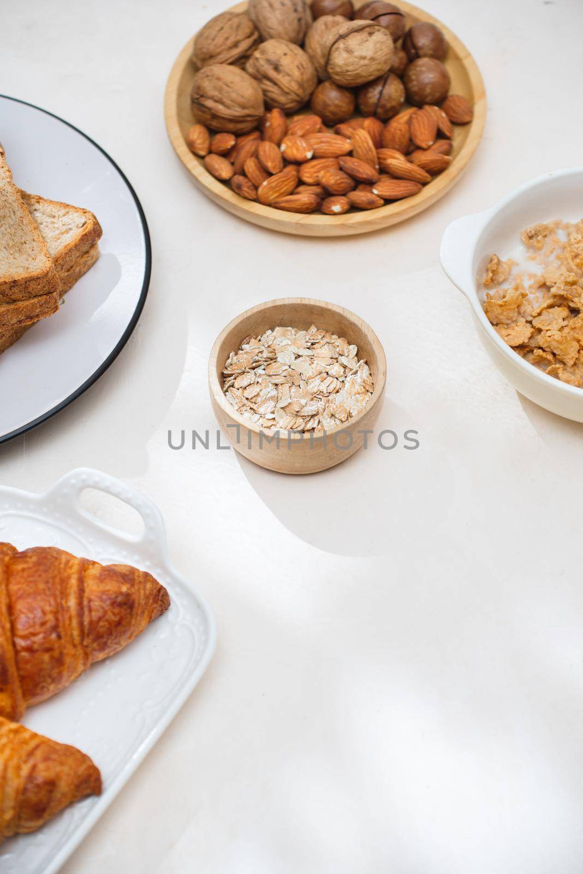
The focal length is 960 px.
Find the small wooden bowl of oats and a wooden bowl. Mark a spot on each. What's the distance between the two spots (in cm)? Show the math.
Small wooden bowl of oats: pixel (297, 384), depth ≈ 46.0 cm
Wooden bowl: pixel (291, 441), depth ≈ 42.8 cm
Gap across the image ≈ 2.7 cm
Depth gap = 46.0 - 42.8 = 3.2 cm
Straight-line distance = √(gap across the image² + depth gap²) = √(2.7² + 3.2²) = 4.2 cm
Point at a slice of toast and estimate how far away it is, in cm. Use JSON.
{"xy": [63, 229], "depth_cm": 49.3}
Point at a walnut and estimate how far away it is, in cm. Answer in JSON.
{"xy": [283, 74], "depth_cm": 53.5}
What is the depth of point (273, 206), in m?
0.521
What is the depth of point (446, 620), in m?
0.437
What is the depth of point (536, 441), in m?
0.479
